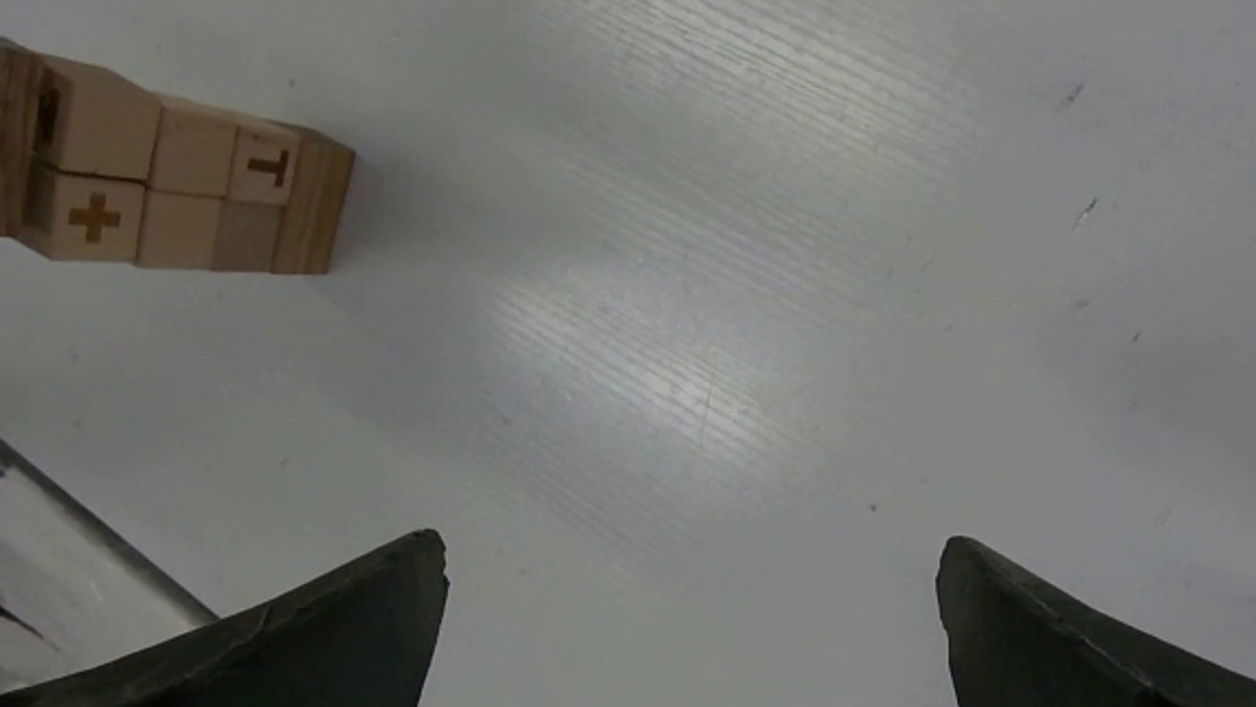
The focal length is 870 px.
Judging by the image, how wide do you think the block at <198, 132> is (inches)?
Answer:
About 1.0 inches.
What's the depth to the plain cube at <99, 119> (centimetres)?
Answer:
Roughly 28.1 centimetres.
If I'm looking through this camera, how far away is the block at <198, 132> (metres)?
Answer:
It's roughly 0.312 metres from the lens.
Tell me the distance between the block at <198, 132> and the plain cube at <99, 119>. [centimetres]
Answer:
roughly 3.5 centimetres
